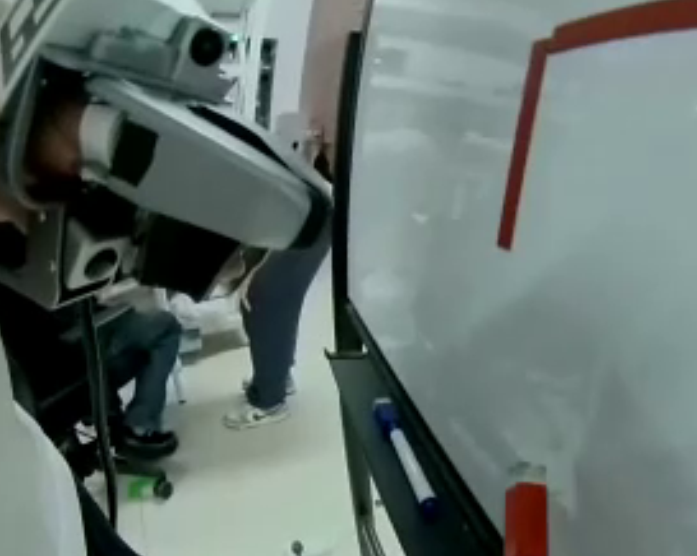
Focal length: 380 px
1. What depth would a depth sensor at the camera report for the blue marker at (404, 462) in cm? A rough figure will do. Say it as you would aloud.
Twenty-two centimetres.
2. what is distance of the spot at (220, 434) to the camera
Measure in cm. A rough figure will do. Say it as you would aloud.
One hundred forty-one centimetres.
3. Seen from the camera, which is farther off, the spot at (374, 279) or the spot at (670, 215)?
The spot at (374, 279).
